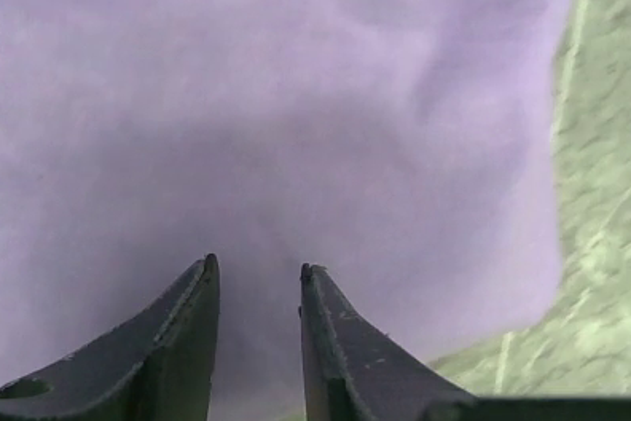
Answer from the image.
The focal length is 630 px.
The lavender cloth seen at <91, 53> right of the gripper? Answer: no
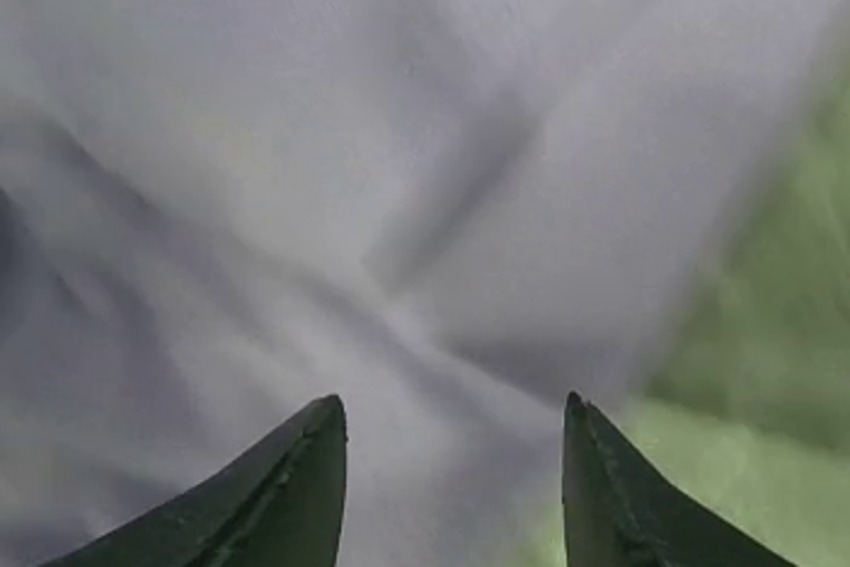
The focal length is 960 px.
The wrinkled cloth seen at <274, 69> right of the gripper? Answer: no
